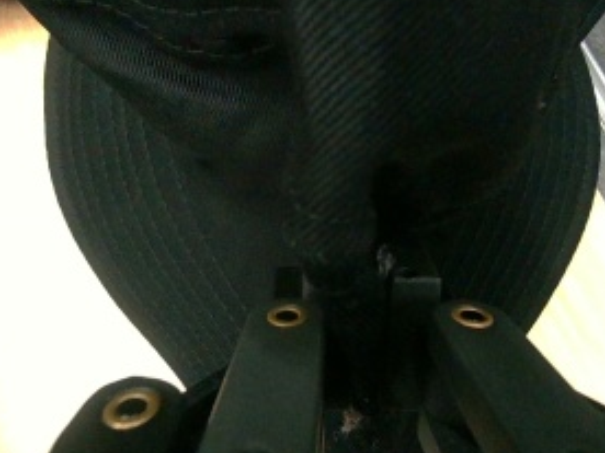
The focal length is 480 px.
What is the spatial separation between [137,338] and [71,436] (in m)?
0.392

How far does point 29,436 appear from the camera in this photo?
1.305 feet

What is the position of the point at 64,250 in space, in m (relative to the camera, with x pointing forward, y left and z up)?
(0.436, 0.218, -0.022)

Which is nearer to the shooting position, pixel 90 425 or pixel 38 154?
pixel 90 425

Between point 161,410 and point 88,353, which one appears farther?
point 88,353

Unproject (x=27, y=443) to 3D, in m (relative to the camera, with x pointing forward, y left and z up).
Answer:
(0.397, 0.229, -0.181)

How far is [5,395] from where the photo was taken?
40.5 cm

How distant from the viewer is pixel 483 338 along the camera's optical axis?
0.072 meters

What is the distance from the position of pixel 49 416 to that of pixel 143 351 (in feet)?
0.302

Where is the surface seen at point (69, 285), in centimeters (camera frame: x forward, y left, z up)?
(42.8, 21.0, -5.3)

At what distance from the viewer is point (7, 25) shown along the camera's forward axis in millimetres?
487

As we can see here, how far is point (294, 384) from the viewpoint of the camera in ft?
0.203

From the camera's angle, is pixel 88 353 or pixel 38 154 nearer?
pixel 88 353

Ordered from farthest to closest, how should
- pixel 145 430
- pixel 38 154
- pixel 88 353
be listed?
pixel 38 154 → pixel 88 353 → pixel 145 430

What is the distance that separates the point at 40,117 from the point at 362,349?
483mm

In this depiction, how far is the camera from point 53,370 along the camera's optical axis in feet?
1.346

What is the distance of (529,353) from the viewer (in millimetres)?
67

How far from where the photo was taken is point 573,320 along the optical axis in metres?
0.450

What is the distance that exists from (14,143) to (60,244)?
0.114 metres

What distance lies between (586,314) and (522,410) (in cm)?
47.0

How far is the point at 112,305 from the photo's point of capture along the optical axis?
427 millimetres

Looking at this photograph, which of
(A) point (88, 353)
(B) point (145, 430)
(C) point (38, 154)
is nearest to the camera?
(B) point (145, 430)

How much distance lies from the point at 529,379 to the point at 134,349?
406 mm
